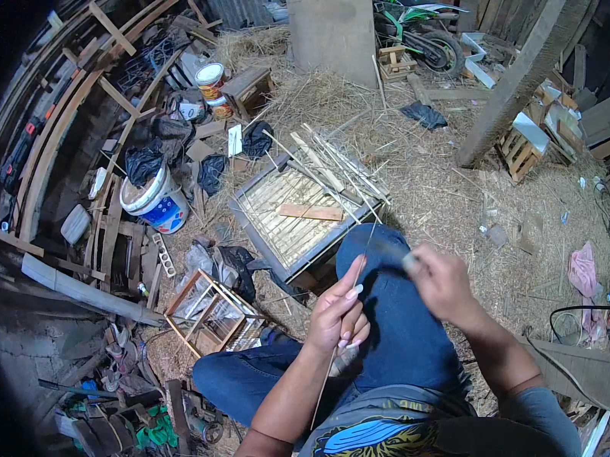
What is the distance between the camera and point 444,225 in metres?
0.884

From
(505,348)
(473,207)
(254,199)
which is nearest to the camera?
(505,348)

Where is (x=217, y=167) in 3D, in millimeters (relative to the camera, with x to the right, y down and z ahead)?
(-495, -339, 1224)

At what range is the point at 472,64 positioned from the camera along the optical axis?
3.497 ft

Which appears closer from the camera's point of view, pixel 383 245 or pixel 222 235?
pixel 383 245

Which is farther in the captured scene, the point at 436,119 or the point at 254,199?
the point at 436,119

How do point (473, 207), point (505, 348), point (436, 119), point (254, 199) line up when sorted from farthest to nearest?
point (436, 119)
point (473, 207)
point (254, 199)
point (505, 348)

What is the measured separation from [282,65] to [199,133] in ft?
2.359

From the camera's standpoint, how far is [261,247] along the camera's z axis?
683 mm

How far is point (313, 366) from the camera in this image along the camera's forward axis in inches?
12.64

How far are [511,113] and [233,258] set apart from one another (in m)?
1.244

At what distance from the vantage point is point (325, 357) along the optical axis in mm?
314

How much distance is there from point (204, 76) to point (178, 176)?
1.994 ft

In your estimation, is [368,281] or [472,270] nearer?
[368,281]

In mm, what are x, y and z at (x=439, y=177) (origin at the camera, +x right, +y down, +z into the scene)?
(607, -243, 933)

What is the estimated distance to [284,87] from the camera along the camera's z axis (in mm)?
1227

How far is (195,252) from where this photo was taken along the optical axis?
104.0 centimetres

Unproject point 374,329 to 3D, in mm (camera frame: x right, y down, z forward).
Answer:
(120, 181, 377)

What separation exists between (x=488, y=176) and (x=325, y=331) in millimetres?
1083

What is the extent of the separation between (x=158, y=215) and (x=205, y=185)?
315 millimetres

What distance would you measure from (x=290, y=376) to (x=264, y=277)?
68.0cm

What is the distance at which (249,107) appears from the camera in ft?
4.203

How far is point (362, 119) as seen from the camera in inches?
44.99
